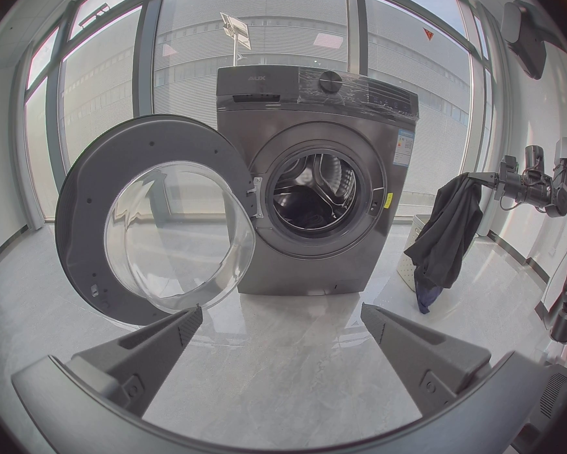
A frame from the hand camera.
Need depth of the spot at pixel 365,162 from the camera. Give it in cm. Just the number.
45.6

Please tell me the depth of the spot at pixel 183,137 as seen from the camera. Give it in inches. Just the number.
9.6

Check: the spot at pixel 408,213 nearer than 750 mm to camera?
no

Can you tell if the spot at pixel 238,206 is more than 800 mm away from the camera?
no

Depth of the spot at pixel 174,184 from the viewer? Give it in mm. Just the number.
251

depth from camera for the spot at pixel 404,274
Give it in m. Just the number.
0.814

